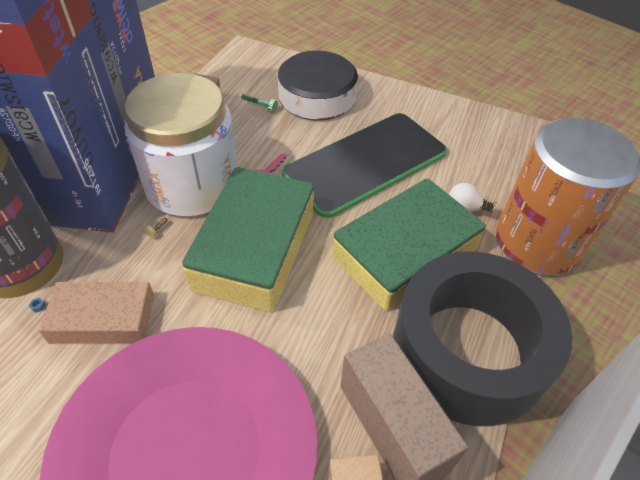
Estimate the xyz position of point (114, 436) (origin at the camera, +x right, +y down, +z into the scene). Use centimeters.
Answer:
(-13.4, 12.8, 34.9)

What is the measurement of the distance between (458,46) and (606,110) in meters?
0.190

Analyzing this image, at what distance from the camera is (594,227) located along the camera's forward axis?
39.7 centimetres

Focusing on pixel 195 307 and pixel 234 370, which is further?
pixel 195 307

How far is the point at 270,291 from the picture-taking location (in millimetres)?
392

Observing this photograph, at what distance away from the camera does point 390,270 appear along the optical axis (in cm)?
40.5

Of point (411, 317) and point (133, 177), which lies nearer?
point (411, 317)

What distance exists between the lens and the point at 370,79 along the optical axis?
61.5cm

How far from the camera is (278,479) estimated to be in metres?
0.329

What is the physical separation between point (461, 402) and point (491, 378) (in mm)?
25

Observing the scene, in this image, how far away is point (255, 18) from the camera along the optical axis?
0.698m

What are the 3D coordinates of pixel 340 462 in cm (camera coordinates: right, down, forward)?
(1.3, 13.6, 32.7)

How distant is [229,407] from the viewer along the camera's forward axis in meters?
0.364

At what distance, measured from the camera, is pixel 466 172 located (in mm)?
521

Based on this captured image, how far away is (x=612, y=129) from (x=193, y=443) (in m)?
0.370

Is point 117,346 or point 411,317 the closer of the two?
point 411,317
